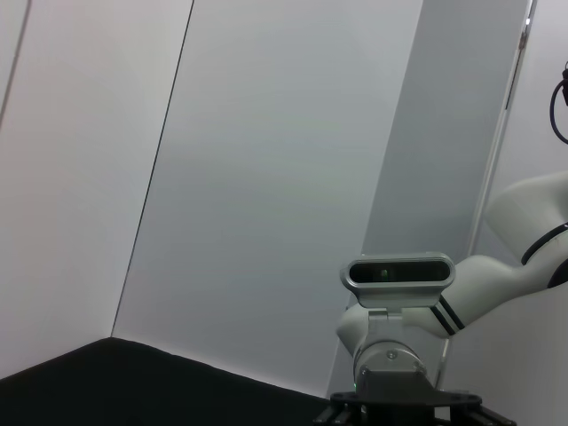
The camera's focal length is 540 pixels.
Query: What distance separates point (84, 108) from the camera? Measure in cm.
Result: The camera is 71.1 centimetres from point (84, 108).
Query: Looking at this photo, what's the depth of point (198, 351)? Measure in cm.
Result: 93.3 centimetres or so.
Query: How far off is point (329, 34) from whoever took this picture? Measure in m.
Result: It's roughly 0.912 metres from the lens.
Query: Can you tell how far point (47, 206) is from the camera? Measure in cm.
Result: Around 68.6 centimetres.
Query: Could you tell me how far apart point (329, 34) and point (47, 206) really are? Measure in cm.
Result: My estimate is 52.8 centimetres.
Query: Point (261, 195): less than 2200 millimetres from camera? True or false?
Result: True.
